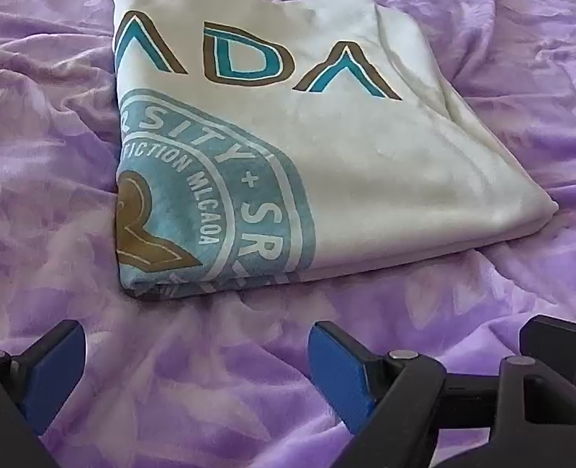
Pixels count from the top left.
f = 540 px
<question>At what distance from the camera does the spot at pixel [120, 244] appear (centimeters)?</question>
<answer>24.7cm</answer>
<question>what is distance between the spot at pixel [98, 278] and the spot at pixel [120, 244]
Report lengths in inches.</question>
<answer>0.9in</answer>
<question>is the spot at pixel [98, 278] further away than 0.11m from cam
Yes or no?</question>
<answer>Yes</answer>
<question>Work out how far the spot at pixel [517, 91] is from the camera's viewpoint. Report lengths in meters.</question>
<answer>0.418m</answer>
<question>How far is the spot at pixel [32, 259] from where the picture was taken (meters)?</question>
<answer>0.218m</answer>
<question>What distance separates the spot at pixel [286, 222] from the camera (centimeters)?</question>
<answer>26.5cm</answer>
